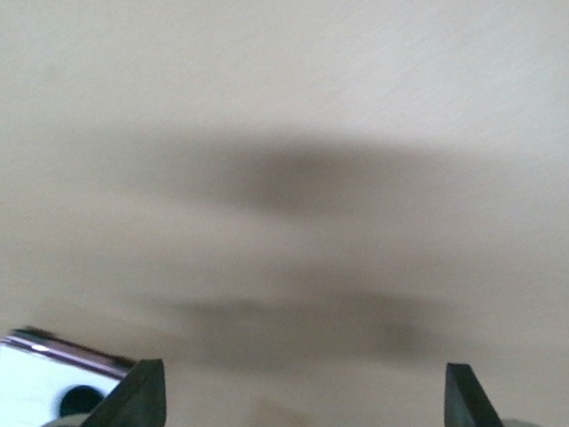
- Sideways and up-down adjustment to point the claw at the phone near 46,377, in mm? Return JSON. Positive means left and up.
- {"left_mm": 132, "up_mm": -34}
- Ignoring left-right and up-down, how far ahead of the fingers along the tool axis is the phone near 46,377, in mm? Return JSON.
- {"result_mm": 63}
